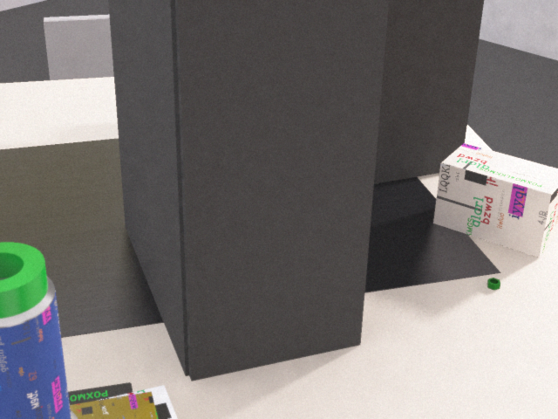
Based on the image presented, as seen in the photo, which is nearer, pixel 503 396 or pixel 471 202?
pixel 503 396

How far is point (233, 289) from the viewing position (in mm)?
781

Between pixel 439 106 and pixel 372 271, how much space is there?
26.6cm

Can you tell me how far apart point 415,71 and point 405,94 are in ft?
0.102

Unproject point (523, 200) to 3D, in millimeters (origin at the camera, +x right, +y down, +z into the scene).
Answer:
(270, -10, 988)

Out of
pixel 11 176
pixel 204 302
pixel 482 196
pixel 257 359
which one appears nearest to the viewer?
pixel 204 302

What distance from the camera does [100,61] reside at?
12.544 ft

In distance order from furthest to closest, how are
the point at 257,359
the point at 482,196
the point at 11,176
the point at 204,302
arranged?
the point at 11,176, the point at 482,196, the point at 257,359, the point at 204,302

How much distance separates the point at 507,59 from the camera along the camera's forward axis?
13.777 ft

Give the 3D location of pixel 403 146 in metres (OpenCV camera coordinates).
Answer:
(0.157, -0.080, 1.135)

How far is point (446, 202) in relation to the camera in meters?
1.045

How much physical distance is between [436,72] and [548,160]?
2.325 metres

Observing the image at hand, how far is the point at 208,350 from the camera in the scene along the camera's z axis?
804mm

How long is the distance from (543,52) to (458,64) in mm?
3347

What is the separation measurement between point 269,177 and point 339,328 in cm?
18.7

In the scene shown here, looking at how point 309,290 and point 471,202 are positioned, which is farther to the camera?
point 471,202

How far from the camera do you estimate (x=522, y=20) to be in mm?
4255

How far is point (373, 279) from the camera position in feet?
3.160

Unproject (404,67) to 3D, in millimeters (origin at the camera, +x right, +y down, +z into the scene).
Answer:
(152, -171, 1080)

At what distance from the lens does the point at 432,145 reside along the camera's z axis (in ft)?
3.779

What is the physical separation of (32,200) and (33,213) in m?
0.033

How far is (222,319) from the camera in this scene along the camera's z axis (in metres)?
0.793
